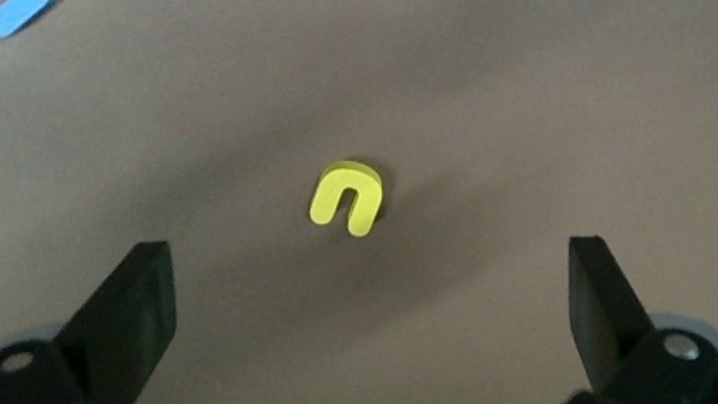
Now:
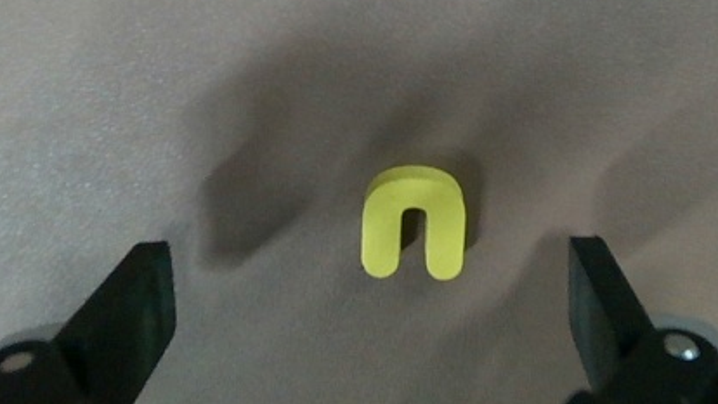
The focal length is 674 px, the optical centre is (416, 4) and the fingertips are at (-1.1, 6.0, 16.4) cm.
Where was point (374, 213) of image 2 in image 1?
[326, 185]
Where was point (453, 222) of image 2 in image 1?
[372, 200]
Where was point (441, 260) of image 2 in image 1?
[359, 224]
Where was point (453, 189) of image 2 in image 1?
[377, 182]
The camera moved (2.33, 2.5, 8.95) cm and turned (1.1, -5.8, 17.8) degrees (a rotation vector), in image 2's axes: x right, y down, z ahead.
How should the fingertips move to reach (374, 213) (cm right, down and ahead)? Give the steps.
In image 1: (326, 185)
Lens distortion: small
Corrected for the turn = (326, 185) rotated by (-1.1, 5.8, -17.8) degrees = (455, 206)
Disparity in x = 455 - 374 = 81 px
Pixels from centre = 455 - 416 = 39 px
Depth = (focal length × move right - pixels from centre × move ahead) / disparity = (674 × 2.33 - 39 × 8.95) / 81 = (1570.42 - 349.05) / 81 = 1221.37 / 81 = 15.1 cm
Right of the camera = (x - centre x) × depth / focal length = (374 - 416) × 15.1 / 674 = -0.9 cm
Down from the camera = (y - centre y) × depth / focal length = (213 - 4) × 15.1 / 674 = 4.7 cm
From the fingertips = (right, down, depth) - fingertips = (-0.9, 4.7, 15.1) - (-1.1, 6.0, 16.4) = (0.2, -1.3, -1.3) cm
Is that point where the fingertips would close? maybe
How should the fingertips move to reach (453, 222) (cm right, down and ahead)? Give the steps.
In image 1: (372, 200)
Lens distortion: small
Corrected for the turn = (372, 200) rotated by (-1.1, 5.8, -17.8) degrees = (504, 208)
Disparity in x = 504 - 453 = 51 px
Pixels from centre = 504 - 416 = 88 px
Depth = (focal length × move right - pixels from centre × move ahead) / disparity = (674 × 2.33 - 88 × 8.95) / 51 = (1570.42 - 787.6) / 51 = 782.82 / 51 = 15.3 cm
Right of the camera = (x - centre x) × depth / focal length = (453 - 416) × 15.3 / 674 = 0.8 cm
Down from the camera = (y - centre y) × depth / focal length = (222 - 4) × 15.3 / 674 = 4.9 cm
From the fingertips = (right, down, depth) - fingertips = (0.8, 4.9, 15.3) - (-1.1, 6.0, 16.4) = (1.9, -1.1, -1.1) cm
Is that point where the fingertips would close? maybe
